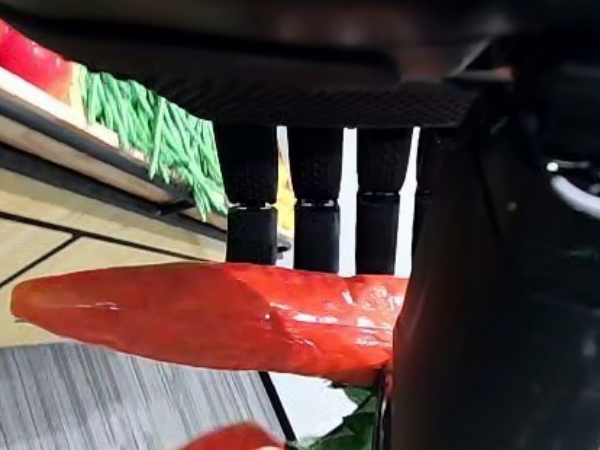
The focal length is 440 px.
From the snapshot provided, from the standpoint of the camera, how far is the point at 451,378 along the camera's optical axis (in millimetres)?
64

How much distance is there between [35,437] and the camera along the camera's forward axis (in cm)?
97.4

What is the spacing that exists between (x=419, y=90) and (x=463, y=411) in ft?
0.186

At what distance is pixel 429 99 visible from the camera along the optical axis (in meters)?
0.086

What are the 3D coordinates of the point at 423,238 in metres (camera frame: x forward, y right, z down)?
(0.065, 0.019, 0.002)

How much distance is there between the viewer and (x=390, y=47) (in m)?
0.053

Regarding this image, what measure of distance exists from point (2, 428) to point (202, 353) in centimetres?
103.9

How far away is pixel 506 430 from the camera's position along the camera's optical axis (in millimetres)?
62

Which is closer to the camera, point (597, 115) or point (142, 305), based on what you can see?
point (597, 115)

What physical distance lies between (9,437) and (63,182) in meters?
0.704

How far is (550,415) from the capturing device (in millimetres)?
58

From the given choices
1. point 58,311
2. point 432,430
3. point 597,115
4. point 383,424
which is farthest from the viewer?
point 58,311

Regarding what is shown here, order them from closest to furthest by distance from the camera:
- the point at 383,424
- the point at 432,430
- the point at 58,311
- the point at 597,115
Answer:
the point at 597,115 < the point at 432,430 < the point at 383,424 < the point at 58,311

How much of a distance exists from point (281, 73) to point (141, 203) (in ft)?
1.936

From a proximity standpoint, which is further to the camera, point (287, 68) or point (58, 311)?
point (58, 311)

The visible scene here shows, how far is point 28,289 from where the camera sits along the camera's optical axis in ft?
0.391

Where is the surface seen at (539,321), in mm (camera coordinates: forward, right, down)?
(52, 31, 12)

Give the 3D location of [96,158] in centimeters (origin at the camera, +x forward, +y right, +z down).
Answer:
(48.1, -20.0, -6.6)

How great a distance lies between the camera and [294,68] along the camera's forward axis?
0.062 m

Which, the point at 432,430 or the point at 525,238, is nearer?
the point at 525,238

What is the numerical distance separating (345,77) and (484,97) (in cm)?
1.9

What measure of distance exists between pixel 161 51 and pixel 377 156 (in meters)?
0.085

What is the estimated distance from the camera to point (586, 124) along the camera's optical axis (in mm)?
48
